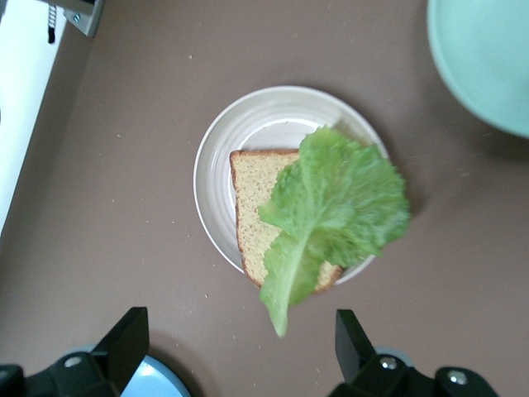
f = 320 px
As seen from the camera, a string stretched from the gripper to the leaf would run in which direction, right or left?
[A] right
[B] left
A
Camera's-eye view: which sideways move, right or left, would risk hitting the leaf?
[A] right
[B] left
A
